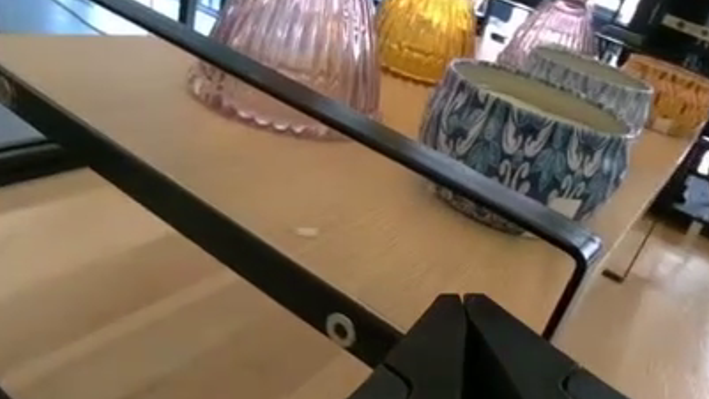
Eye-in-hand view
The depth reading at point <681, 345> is 38.9 centimeters.
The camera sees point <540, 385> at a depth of 6.6 centimeters.
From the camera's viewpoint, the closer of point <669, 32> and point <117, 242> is point <117, 242>.
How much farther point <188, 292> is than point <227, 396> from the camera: 5.8 centimeters.
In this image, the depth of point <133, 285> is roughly 32.2 centimeters.
